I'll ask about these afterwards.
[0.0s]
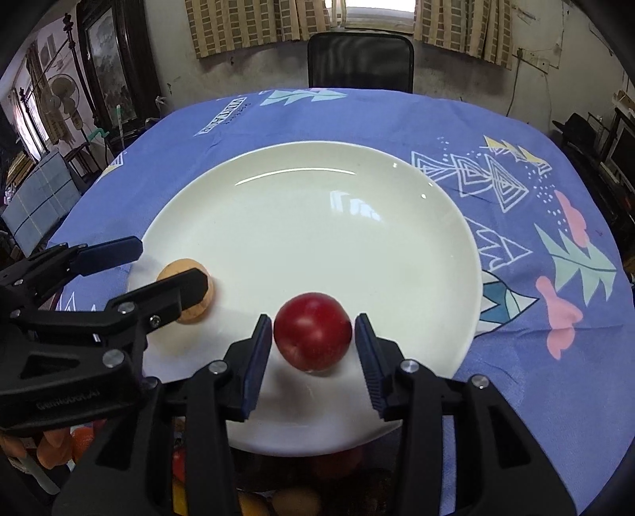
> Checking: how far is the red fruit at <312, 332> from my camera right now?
10.8 cm
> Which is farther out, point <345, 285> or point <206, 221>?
point <206, 221>
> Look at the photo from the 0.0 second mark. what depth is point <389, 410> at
6.4 cm
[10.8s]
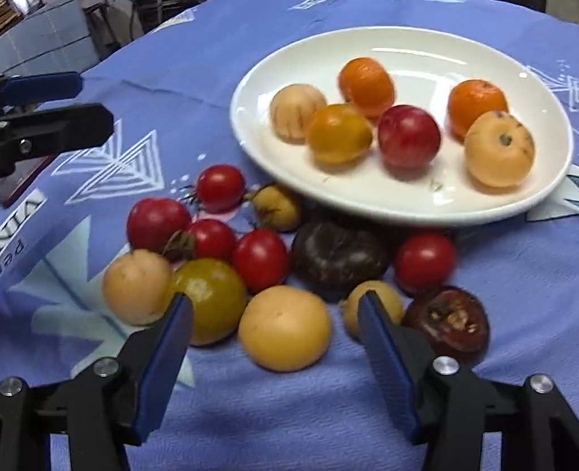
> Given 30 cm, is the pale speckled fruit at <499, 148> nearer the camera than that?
yes
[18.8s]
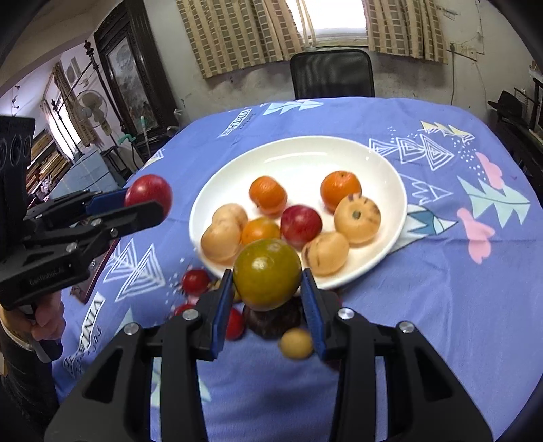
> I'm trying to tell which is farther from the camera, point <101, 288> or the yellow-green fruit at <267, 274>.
point <101, 288>
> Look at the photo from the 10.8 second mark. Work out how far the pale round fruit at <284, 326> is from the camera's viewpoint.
14.2 cm
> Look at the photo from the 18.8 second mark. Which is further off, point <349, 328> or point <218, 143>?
point <218, 143>
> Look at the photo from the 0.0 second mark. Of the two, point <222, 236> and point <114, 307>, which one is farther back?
point <222, 236>
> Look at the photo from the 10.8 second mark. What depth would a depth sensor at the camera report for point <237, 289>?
15.7 cm
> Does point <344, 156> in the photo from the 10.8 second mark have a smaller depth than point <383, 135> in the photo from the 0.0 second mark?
yes
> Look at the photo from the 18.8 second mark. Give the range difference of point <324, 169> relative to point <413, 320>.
15.4 cm
